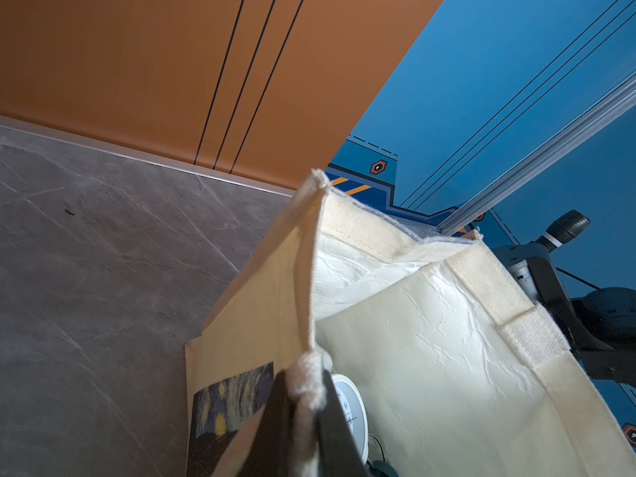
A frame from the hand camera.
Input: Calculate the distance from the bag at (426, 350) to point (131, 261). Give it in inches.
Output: About 14.2 in.
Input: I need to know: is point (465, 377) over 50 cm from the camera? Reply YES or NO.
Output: NO.
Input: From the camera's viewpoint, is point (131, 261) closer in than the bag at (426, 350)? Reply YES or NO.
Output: NO.
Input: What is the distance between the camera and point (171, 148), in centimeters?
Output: About 48.2 cm.
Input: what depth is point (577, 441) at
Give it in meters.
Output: About 0.204 m.
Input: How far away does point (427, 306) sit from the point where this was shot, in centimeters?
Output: About 24.9 cm.
